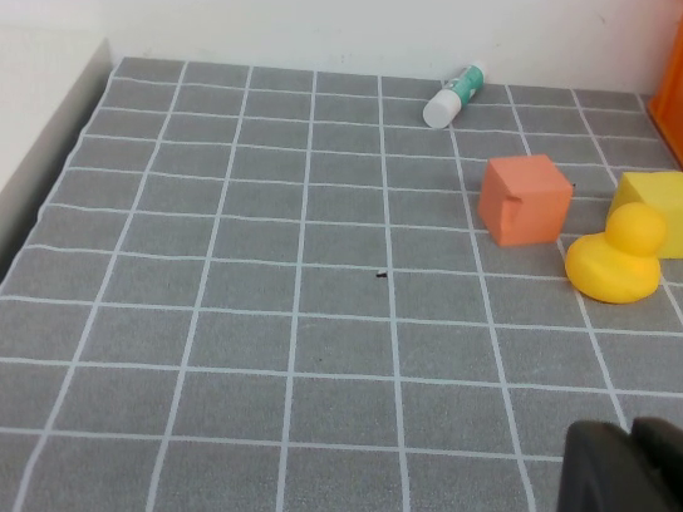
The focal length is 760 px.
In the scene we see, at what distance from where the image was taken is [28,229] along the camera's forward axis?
1.597ft

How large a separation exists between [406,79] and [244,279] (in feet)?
0.952

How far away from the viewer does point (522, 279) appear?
44.6cm

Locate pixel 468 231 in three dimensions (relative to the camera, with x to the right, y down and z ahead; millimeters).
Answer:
(80, -15, 480)

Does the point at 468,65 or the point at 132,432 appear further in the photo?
the point at 468,65

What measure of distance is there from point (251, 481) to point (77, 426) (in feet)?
0.280

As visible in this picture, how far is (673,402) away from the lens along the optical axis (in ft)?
1.235

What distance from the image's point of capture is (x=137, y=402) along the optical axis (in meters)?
0.354

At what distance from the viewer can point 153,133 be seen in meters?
0.548

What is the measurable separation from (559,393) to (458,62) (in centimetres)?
34.4

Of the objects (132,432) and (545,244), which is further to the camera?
(545,244)

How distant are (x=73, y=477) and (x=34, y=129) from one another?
0.283m

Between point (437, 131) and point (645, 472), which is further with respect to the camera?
point (437, 131)

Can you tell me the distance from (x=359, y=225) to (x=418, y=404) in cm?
14.9

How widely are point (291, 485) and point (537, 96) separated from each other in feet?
1.405

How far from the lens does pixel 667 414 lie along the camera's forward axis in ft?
1.211

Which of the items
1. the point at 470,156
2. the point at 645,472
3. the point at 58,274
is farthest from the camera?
the point at 470,156

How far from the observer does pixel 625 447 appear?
0.325 ft

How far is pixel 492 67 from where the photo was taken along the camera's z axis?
2.087 ft

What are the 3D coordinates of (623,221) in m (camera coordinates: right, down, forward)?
(0.156, -0.019, 0.428)

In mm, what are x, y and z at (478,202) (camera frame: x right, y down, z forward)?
(89, -35, 496)

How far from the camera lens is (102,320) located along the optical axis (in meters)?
0.395

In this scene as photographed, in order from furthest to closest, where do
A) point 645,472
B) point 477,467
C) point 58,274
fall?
point 58,274
point 477,467
point 645,472
